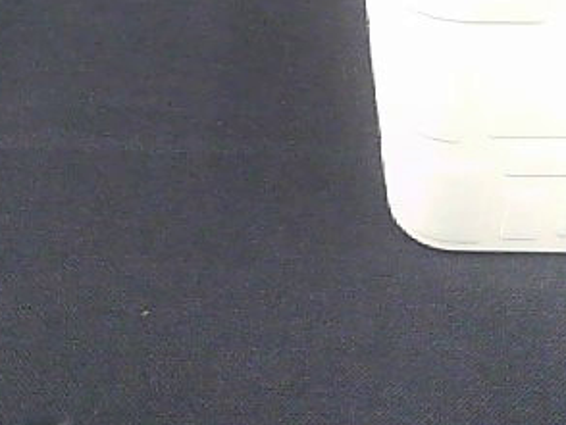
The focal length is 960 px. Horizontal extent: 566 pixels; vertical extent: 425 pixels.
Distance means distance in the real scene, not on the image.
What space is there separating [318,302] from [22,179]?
0.543 feet

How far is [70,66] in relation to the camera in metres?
0.549

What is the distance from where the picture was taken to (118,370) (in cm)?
42.1

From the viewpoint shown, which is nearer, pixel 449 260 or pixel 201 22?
pixel 449 260

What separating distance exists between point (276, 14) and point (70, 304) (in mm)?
219

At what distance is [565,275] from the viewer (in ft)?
1.426

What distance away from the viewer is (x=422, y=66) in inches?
13.99

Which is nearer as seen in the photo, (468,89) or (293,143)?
(468,89)

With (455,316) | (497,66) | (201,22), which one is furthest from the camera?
(201,22)

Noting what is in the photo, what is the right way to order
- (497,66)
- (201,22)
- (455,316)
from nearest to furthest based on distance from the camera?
(497,66) → (455,316) → (201,22)

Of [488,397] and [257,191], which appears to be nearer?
[488,397]

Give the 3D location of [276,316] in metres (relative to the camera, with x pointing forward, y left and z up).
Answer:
(0.433, 0.003, -0.047)

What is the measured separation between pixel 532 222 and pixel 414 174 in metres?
0.059

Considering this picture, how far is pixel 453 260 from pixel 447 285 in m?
0.015

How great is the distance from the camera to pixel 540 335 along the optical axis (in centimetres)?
41.5

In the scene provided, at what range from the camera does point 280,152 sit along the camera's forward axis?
19.62 inches

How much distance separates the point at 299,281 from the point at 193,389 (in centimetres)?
7.0

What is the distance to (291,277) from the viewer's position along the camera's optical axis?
0.446 meters

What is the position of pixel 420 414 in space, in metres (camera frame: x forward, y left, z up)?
(0.395, -0.057, -0.084)

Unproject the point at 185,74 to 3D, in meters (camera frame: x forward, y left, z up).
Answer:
(0.541, 0.052, 0.076)

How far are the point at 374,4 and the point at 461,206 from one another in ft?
0.348

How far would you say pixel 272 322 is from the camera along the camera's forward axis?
0.431 m

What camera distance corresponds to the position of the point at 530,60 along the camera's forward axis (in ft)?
1.123
